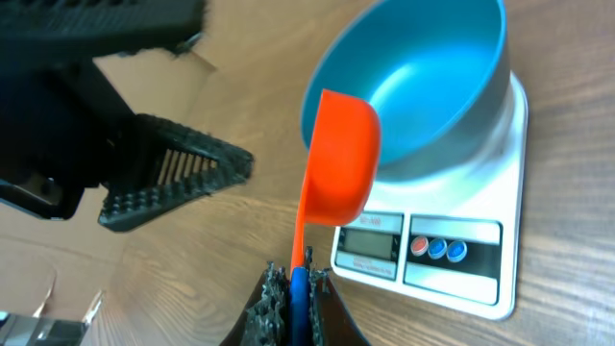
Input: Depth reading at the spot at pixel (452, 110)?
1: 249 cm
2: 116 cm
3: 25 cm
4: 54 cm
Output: 3
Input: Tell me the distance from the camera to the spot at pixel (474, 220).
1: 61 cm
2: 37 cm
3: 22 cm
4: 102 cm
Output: 3
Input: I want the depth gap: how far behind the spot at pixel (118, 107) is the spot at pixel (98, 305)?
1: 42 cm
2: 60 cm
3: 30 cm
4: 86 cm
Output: 2
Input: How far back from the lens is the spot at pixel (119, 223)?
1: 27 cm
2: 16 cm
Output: 2
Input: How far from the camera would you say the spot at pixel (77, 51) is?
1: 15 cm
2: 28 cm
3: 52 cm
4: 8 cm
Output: 4
